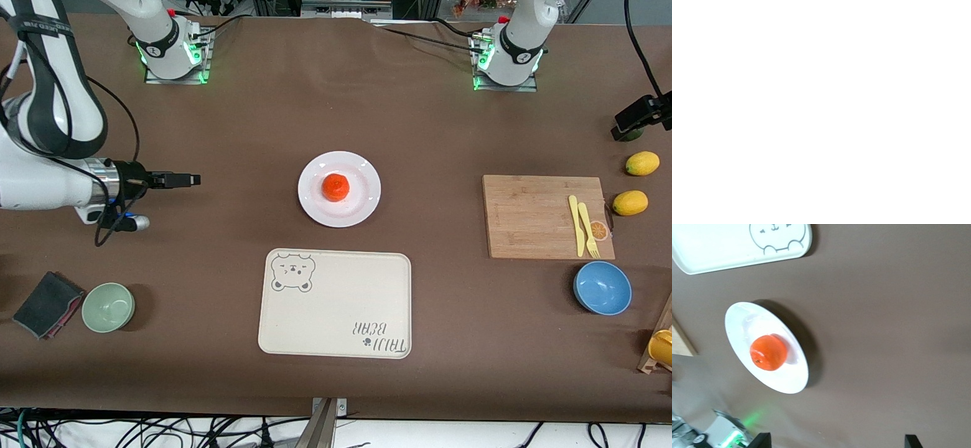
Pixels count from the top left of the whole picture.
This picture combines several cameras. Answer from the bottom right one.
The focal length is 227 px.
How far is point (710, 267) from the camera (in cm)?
46.2
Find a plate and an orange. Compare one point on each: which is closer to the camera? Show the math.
Plate: pixel (792, 378), depth ≈ 51.8 cm
Orange: pixel (768, 352), depth ≈ 45.0 cm
Compare the depths: 45.0 < 51.8
Closer to the camera: orange
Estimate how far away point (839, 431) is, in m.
0.586
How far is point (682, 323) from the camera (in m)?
0.661
